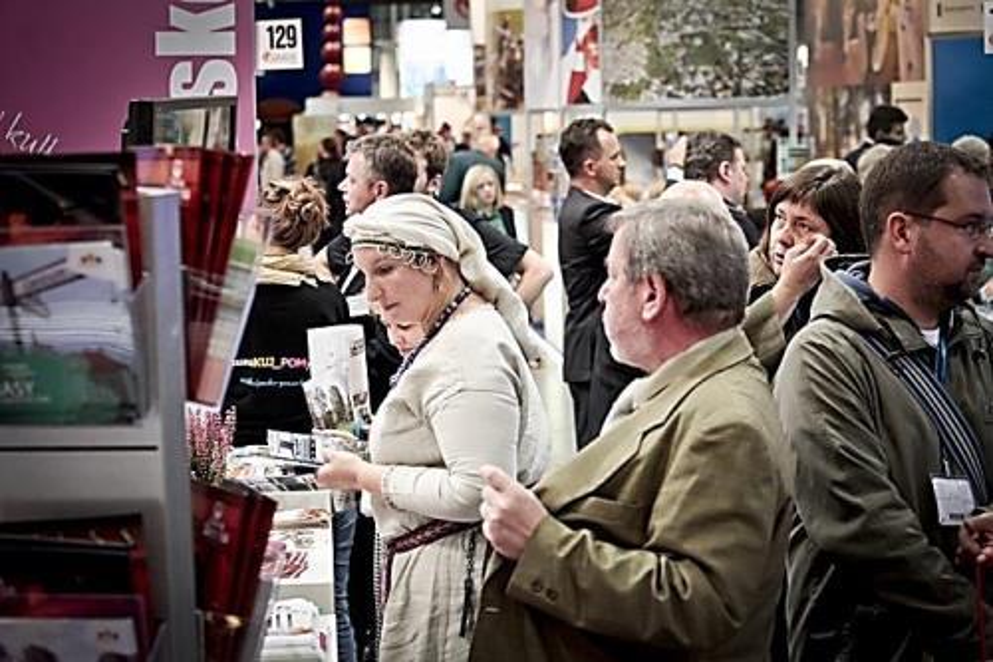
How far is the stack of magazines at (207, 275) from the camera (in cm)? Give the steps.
Edge pixels: (187, 146), (218, 405)
True size ≈ 29.1 cm
Size in the image = √((218 - 187)² + (405 - 146)²) = 261 px
Focal length ≈ 3130 px
Depth = focal length × true size / size in the image = 3130 × 29.1 / 261 = 349.0 cm
